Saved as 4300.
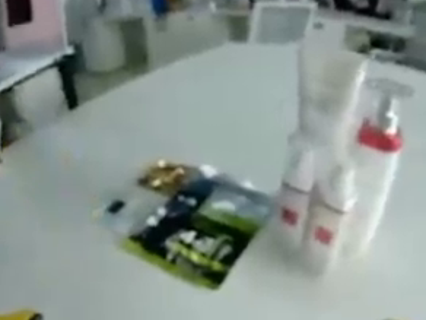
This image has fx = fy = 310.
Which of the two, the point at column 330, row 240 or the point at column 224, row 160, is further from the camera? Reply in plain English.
Comparing the point at column 330, row 240 with the point at column 224, row 160, the object at greater depth is the point at column 224, row 160.
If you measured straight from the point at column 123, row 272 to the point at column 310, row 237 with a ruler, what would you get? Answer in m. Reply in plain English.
The 3D distance between the point at column 123, row 272 and the point at column 310, row 237 comes to 0.18 m.
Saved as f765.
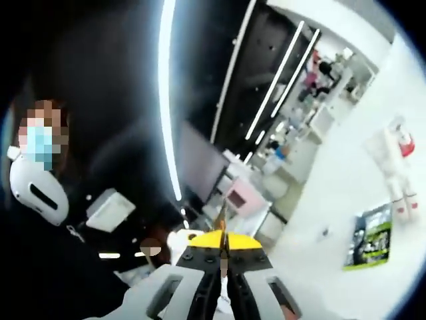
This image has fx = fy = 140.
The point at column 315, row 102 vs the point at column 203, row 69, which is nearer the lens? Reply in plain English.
Comparing the point at column 315, row 102 and the point at column 203, row 69, the smaller distance from the camera belongs to the point at column 203, row 69.
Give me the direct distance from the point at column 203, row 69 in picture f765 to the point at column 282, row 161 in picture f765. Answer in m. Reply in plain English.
Measured point to point, the point at column 203, row 69 in picture f765 and the point at column 282, row 161 in picture f765 are 2.46 m apart.
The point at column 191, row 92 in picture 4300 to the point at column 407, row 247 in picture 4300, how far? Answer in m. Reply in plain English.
The point at column 191, row 92 in picture 4300 and the point at column 407, row 247 in picture 4300 sit about 0.55 m from each other.
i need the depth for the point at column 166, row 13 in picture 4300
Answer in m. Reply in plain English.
The point at column 166, row 13 in picture 4300 sits 2.75 m from the camera.
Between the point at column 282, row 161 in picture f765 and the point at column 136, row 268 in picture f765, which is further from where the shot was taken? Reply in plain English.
Of the two, the point at column 136, row 268 in picture f765 and the point at column 282, row 161 in picture f765, the farther is the point at column 136, row 268 in picture f765.
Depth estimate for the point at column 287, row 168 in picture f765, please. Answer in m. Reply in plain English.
Looking through the camera, the point at column 287, row 168 in picture f765 is about 2.75 m away.
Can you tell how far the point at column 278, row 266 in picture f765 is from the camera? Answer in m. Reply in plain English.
The camera depth at the point at column 278, row 266 in picture f765 is 0.39 m.
